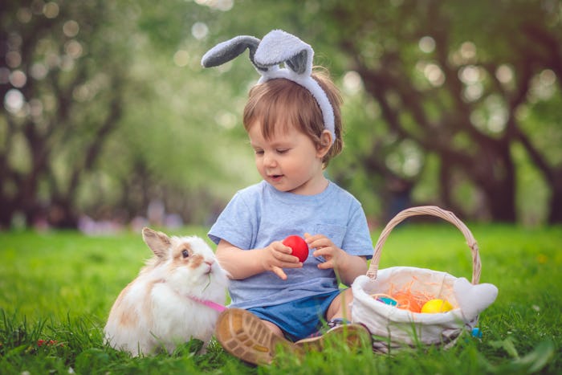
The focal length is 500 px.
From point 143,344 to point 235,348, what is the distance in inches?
20.3

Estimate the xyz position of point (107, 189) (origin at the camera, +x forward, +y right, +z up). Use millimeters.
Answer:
(35125, -12116, -112)

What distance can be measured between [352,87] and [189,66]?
4.86 m

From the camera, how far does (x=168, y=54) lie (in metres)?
13.0

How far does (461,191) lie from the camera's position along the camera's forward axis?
25.5 metres

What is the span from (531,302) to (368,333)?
5.81 ft

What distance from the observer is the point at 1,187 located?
17.6 meters

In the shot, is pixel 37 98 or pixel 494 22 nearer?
pixel 494 22

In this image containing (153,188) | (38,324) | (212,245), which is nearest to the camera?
(38,324)

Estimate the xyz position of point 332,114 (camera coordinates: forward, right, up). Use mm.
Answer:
(2918, 301, 425)

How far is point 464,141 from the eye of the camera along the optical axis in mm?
19438

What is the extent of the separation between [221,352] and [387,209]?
1551cm

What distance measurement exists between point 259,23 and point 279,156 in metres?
7.96

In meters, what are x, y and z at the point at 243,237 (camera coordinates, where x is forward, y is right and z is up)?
(2.88, -0.21, -0.29)

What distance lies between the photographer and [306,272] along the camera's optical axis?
112 inches

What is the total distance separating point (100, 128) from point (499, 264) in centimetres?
1655

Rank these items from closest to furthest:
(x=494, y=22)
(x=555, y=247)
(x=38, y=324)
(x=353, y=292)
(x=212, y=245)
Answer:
(x=353, y=292) → (x=38, y=324) → (x=555, y=247) → (x=212, y=245) → (x=494, y=22)

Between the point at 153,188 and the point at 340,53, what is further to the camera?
the point at 153,188

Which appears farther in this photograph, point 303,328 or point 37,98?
point 37,98

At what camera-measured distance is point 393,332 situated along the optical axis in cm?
224

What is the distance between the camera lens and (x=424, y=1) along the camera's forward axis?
12.0 m

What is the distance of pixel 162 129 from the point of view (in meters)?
20.1

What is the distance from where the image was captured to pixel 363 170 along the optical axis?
1536 cm
